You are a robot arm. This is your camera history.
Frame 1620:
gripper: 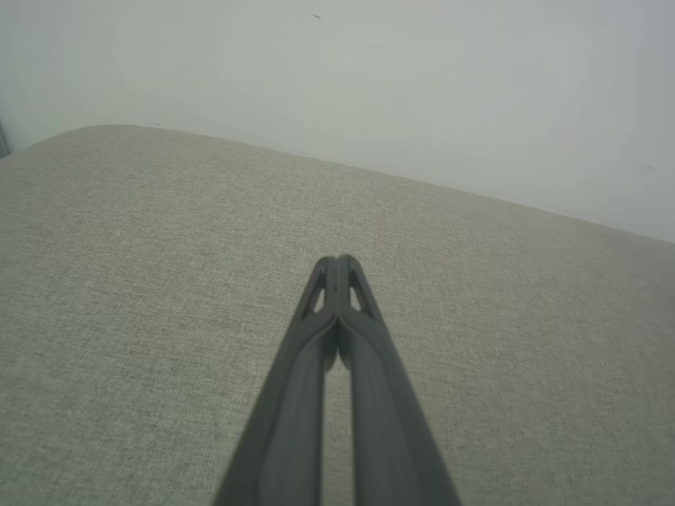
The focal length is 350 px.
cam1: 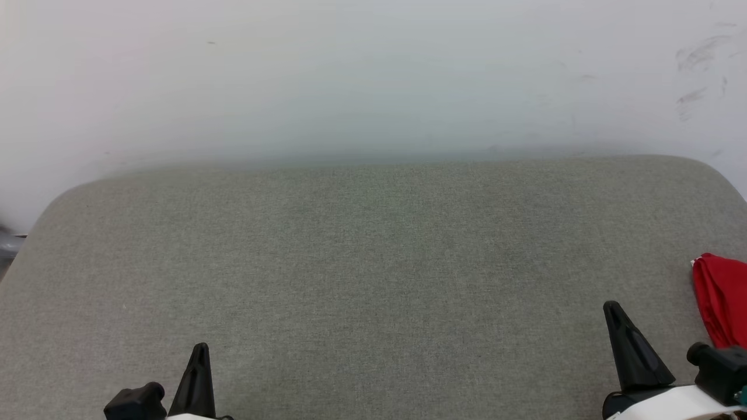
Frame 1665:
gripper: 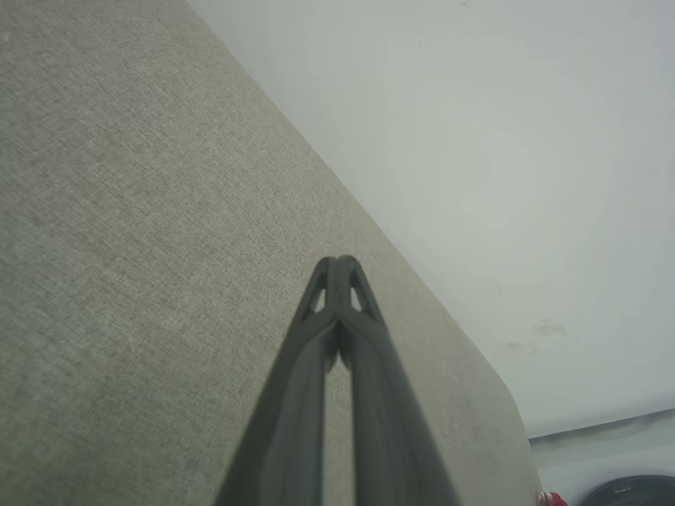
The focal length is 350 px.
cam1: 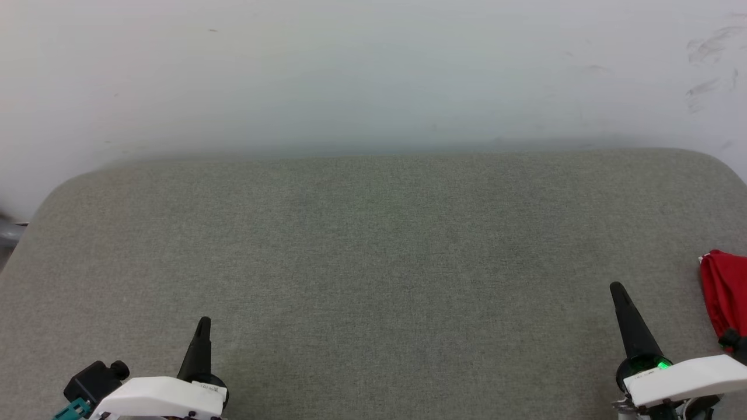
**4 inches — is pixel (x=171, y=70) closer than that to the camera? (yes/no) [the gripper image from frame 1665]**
no

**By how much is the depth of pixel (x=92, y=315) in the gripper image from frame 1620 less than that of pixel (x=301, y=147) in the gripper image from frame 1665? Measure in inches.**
7.0 inches

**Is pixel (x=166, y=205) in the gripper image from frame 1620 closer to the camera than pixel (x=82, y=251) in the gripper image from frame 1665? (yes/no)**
no

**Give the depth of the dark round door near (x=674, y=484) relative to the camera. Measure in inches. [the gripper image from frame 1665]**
32.6 inches

